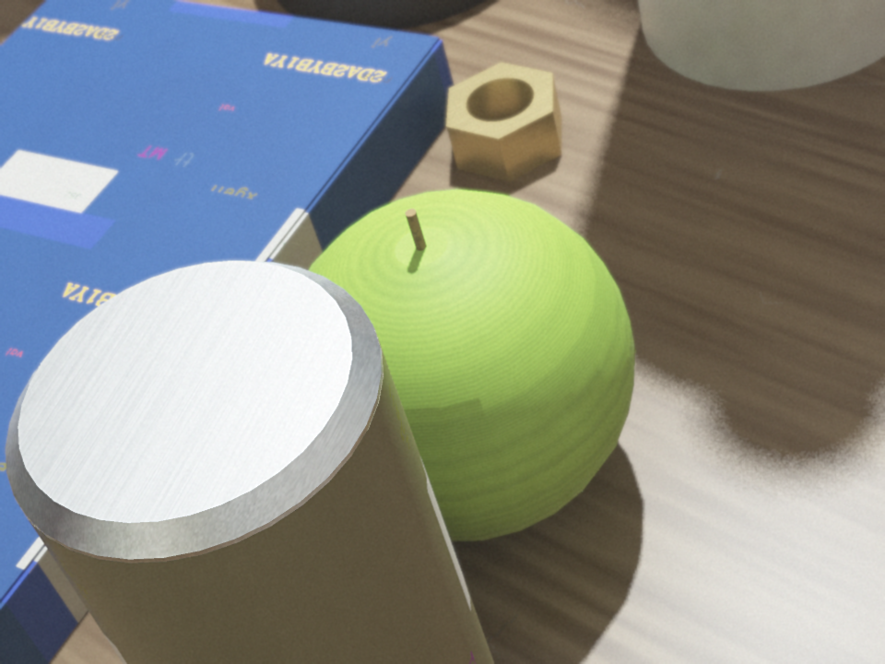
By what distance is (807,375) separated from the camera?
0.394 metres

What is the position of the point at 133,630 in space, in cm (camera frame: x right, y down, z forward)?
(-5.2, 5.0, 26.2)

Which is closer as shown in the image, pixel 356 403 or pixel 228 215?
pixel 356 403

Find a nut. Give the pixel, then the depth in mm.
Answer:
(509, 137), 460 mm

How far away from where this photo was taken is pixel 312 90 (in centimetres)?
47.8

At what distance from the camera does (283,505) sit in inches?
9.59

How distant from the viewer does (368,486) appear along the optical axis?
0.257 m

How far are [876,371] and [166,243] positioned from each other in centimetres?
19.5

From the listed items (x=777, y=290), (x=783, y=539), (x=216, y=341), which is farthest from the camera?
(x=777, y=290)

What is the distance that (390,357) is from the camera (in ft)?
1.088

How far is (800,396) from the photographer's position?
1.279 ft

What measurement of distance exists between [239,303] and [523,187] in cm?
20.7

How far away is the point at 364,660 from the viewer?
27.5 centimetres

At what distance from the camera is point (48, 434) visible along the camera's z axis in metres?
0.261

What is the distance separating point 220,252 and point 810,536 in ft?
0.581

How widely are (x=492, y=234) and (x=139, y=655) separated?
12.4 cm

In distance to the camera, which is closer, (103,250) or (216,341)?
(216,341)

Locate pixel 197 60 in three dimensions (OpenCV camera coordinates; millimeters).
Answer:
(-78, -87, 504)
